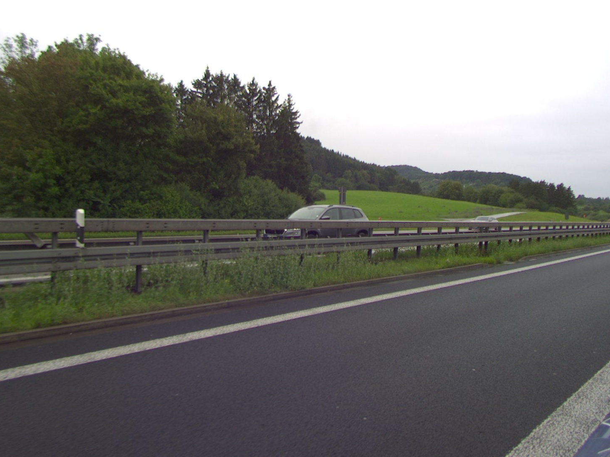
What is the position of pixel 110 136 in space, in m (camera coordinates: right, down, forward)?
(-10.58, -4.81, 21.94)

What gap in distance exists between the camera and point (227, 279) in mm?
7403

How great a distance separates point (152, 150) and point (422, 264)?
18.1 meters

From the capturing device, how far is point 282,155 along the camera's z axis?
59.9 meters

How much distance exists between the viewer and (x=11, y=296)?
5.93 metres

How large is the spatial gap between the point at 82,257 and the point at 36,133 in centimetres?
1904

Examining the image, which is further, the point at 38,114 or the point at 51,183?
the point at 38,114

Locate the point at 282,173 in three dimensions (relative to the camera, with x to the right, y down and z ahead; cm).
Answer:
(-336, -782, 6142)

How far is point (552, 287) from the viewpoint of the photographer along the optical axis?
941 cm

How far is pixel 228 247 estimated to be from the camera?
7.98 meters

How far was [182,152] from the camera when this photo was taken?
26.7m

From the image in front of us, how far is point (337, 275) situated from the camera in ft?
29.8

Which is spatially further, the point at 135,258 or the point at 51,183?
the point at 51,183

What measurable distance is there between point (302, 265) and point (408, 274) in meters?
3.17

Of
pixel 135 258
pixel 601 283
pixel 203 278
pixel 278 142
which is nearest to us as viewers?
pixel 135 258

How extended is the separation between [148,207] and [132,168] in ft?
7.66

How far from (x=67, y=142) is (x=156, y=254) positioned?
59.5 feet

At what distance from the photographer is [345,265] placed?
980 cm

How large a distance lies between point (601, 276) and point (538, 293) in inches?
154

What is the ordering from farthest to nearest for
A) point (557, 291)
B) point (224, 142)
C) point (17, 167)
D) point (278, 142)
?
point (278, 142), point (224, 142), point (17, 167), point (557, 291)

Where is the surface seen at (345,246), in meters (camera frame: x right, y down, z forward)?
(0.92, 0.40, 9.82)

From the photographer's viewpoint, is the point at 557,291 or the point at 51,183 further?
the point at 51,183

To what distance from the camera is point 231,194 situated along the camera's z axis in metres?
28.4
